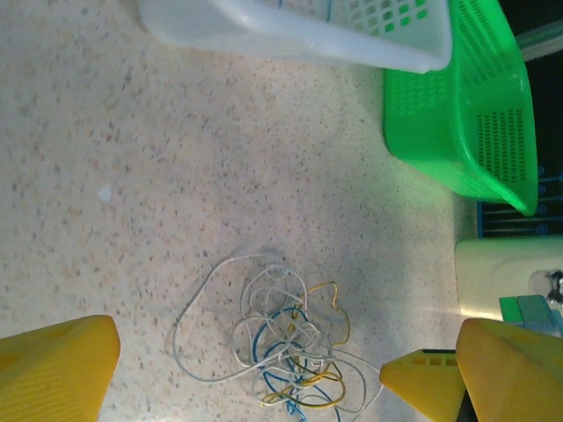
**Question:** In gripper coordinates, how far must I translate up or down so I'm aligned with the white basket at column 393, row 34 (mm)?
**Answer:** The gripper should go 75 millimetres up.

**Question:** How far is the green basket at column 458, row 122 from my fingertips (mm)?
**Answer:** That's about 301 millimetres.

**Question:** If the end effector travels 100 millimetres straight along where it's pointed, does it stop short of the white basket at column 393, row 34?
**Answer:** Yes.

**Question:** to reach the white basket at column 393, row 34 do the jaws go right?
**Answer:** Yes.

